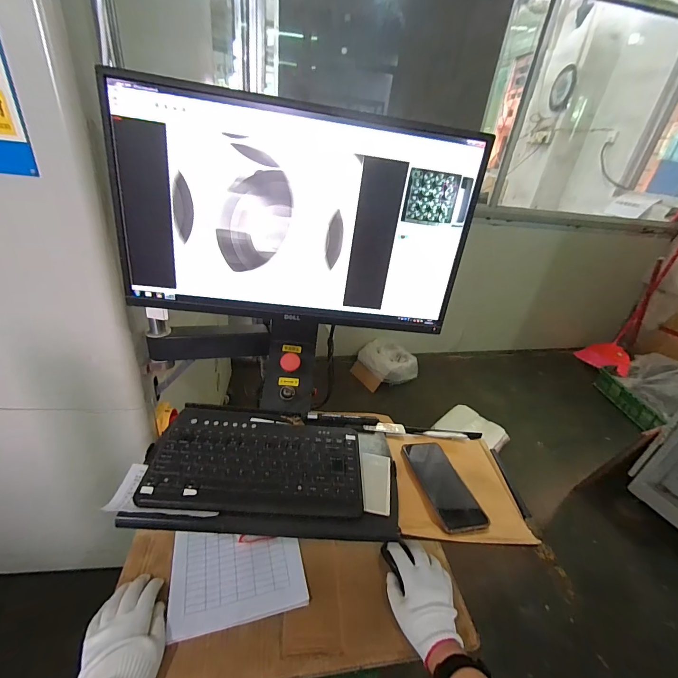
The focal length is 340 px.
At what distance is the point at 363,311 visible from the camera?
24.23 inches

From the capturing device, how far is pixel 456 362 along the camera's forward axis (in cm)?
211.4

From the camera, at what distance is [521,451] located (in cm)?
182.9

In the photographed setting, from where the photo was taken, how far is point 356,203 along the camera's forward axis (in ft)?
1.757

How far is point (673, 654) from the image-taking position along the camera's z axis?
1235 millimetres

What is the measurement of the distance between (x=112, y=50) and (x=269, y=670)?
93.1cm

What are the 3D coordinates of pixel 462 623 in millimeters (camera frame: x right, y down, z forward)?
(201, 462, 556)

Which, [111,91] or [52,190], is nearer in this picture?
[111,91]

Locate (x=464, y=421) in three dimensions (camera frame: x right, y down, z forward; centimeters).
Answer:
(57.6, 38.2, 157.8)

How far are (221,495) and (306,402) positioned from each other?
258mm

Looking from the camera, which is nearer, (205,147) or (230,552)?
(205,147)

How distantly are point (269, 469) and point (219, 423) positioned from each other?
0.131 m

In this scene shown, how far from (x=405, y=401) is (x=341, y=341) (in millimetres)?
547

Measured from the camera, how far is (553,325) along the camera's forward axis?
2.402m

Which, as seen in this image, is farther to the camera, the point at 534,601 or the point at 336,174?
the point at 534,601

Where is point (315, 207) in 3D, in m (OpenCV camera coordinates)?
(-0.037, -0.205, 0.534)

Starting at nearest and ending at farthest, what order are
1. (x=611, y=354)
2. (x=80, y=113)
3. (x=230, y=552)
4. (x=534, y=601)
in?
(x=80, y=113), (x=230, y=552), (x=534, y=601), (x=611, y=354)

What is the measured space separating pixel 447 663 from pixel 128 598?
1.521 ft

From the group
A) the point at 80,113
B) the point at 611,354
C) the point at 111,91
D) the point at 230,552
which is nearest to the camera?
the point at 111,91

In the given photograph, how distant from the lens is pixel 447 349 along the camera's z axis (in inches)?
101.26

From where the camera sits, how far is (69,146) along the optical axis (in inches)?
20.53

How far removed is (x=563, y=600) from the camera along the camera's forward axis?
1.152 m

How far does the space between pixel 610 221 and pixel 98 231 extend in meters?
2.491
